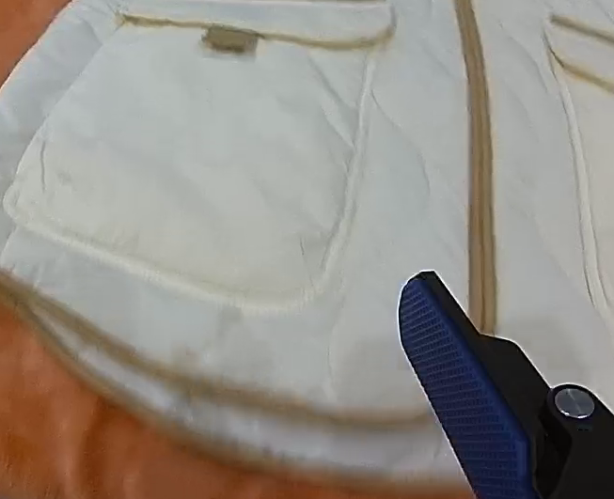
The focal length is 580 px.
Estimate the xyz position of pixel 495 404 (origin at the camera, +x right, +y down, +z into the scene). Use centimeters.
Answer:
(2.9, 2.4, 8.3)

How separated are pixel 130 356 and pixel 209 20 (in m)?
0.196

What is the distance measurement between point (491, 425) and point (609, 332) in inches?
6.89

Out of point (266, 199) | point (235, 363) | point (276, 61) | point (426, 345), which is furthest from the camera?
point (276, 61)

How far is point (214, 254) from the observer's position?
235mm

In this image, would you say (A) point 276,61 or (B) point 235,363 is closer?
(B) point 235,363

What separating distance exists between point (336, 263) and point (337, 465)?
0.081m

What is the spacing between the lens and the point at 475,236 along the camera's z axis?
9.92 inches

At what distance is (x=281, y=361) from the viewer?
0.218 m

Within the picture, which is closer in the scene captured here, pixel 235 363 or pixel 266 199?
pixel 235 363

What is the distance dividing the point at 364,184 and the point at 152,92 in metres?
0.116

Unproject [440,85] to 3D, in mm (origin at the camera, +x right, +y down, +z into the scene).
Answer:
(73, -84, 297)

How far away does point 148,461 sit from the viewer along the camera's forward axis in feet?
0.709

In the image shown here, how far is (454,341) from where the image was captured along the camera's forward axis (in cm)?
9.7

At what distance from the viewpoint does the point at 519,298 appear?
23.5cm

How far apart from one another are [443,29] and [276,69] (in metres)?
0.110

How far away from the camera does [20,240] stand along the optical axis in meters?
0.232

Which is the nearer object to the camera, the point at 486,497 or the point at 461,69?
the point at 486,497

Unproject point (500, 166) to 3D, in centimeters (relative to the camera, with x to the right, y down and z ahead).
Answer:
(9.5, -3.6, 27.1)

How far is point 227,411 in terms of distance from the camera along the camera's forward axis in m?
0.214

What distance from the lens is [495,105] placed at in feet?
0.954

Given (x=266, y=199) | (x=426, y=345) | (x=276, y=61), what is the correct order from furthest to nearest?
(x=276, y=61)
(x=266, y=199)
(x=426, y=345)

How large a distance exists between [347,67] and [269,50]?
43mm
